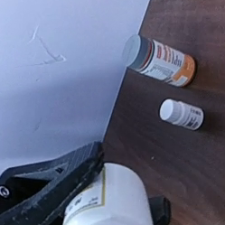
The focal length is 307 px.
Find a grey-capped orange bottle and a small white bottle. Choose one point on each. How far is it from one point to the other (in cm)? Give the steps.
Grey-capped orange bottle: at (160, 60), depth ≈ 43.1 cm
Small white bottle: at (181, 113), depth ≈ 41.4 cm
Gap across the image ≈ 8.1 cm
Depth gap = 43.1 − 41.4 = 1.7 cm
Straight-line distance = √(gap across the image² + depth gap²) = √(8.1² + 1.7²) = 8.3 cm
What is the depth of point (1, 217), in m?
0.116
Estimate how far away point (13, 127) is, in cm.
67.1
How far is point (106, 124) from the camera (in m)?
0.766
